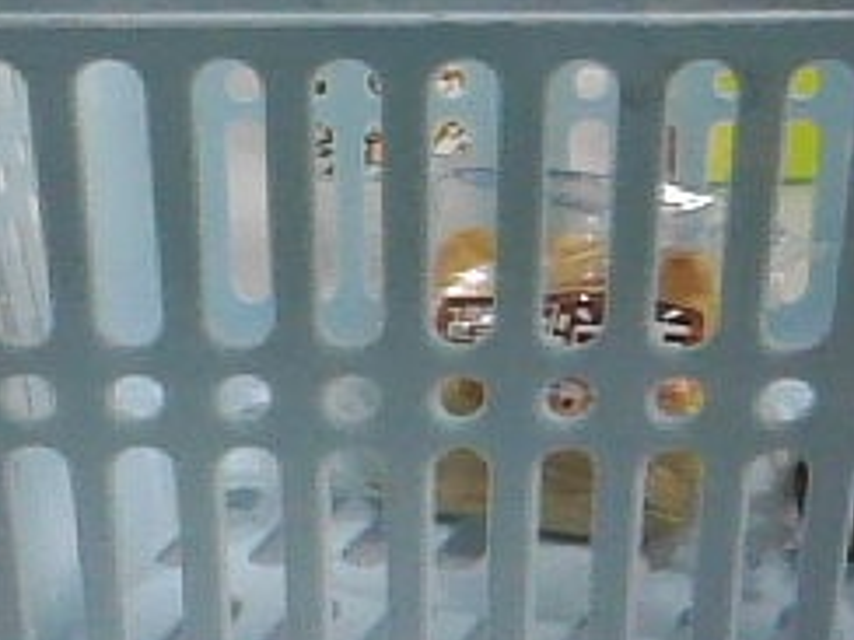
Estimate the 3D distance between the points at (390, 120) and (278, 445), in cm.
6.5
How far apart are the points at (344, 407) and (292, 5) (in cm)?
8.3
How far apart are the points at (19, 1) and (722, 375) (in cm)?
13.3
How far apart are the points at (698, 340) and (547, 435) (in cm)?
3.2
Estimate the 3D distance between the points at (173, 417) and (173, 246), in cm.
3.4
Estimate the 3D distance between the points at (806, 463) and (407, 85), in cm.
10.0
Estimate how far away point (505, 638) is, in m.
0.33
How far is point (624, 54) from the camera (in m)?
0.27
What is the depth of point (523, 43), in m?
0.27
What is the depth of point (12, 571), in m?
0.32
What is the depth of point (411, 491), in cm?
31.1
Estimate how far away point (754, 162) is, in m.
0.28
